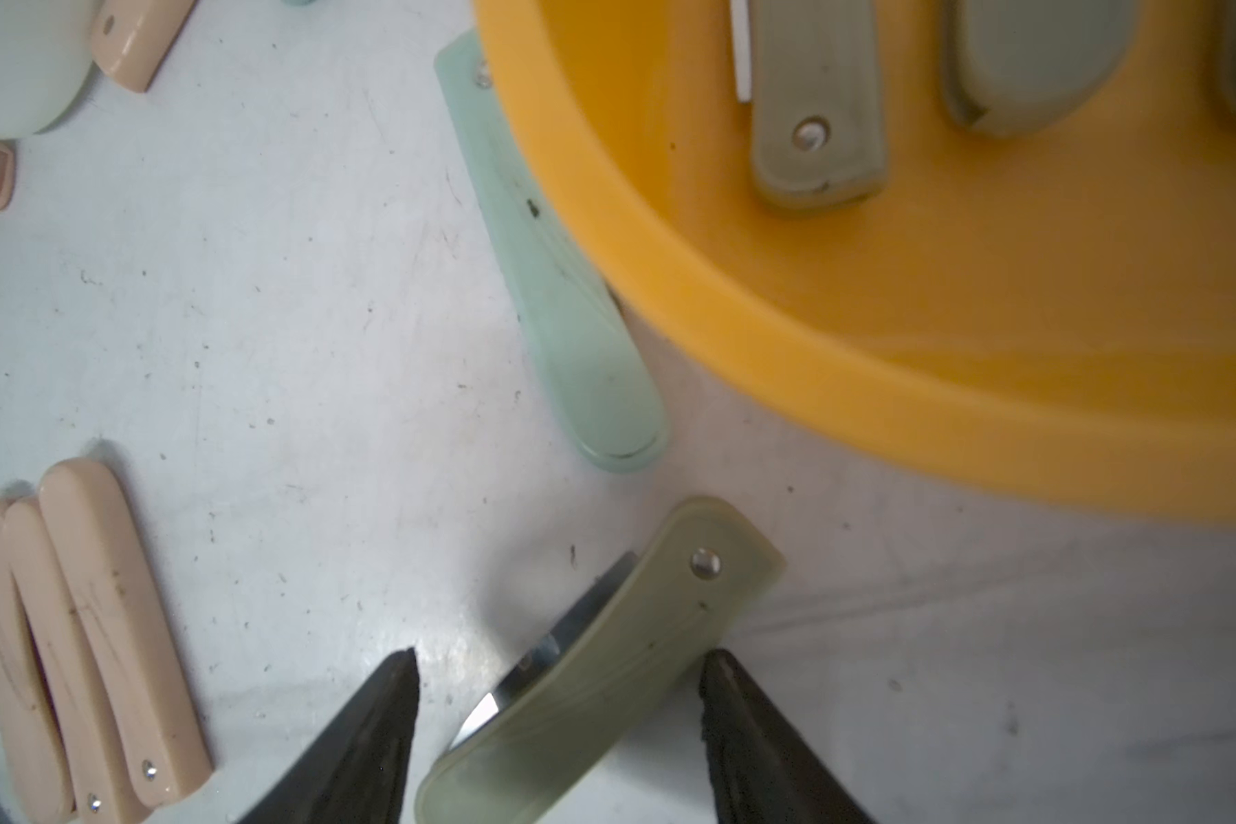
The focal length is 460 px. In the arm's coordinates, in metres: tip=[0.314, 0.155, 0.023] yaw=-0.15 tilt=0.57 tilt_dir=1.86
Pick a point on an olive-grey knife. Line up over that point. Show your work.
Olive-grey knife: pixel (603, 663)
Spot straight below the gripper: (562, 676)
Gap right in the picture: about 0.009 m
Gap up in the picture: about 0.005 m
Picture right, in the arm's axes = (cos(yaw), sin(yaw)) = (cos(-0.15), sin(-0.15)) = (0.989, -0.149)
Picture up, in the arm's axes = (-sin(yaw), cos(yaw)) = (0.149, 0.989)
Move = gap right * picture right + gap up * picture up = 0.009 * (0.989, -0.149) + 0.005 * (0.149, 0.989) = (0.010, 0.004) m
Target = tip + move = (0.314, 0.155) + (0.010, 0.004) = (0.324, 0.159) m
Distance to move = sqrt(0.010^2 + 0.004^2) = 0.011 m
Lined up before the move (within 0.02 m)? 0.011 < 0.02, so yes
